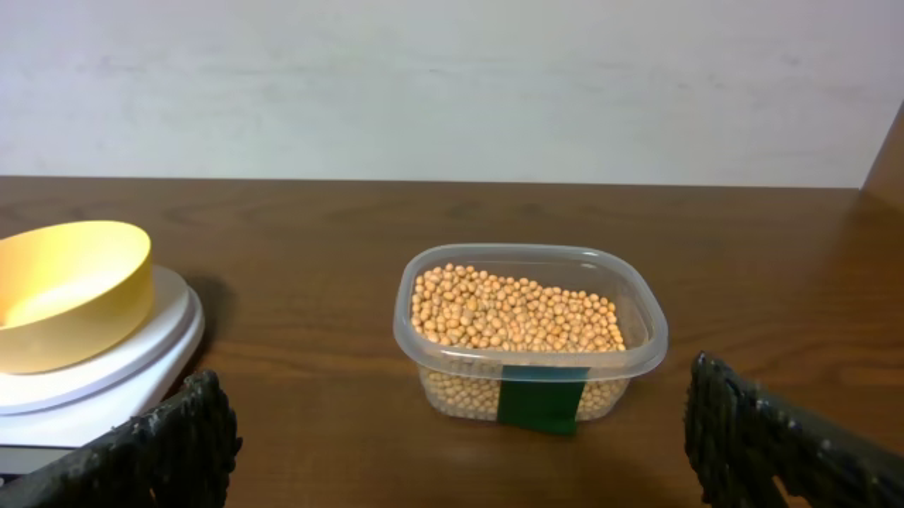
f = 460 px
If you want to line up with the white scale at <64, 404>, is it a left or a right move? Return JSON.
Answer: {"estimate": "left"}
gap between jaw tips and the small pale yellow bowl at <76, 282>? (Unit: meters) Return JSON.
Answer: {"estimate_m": 0.357}
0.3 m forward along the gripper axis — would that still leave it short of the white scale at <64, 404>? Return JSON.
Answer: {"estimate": false}
